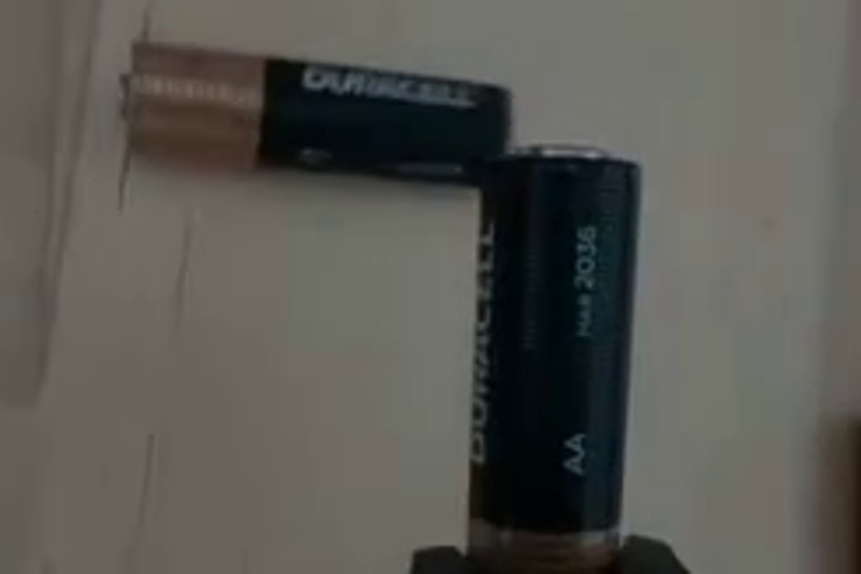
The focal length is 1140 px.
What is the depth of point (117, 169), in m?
0.145
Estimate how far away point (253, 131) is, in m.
0.137
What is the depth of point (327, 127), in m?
0.139
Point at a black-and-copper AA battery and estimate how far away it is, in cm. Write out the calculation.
Location: (558, 211)
Opposite edges: (474, 420), (625, 426)
Size in pixels = √((625 − 474)² + (426 − 420)²) = 151 px
Actual size ≈ 1.3 cm
Depth = focal length × actual size / size in pixels = 1140 × 1.3 / 151 = 9.8 cm
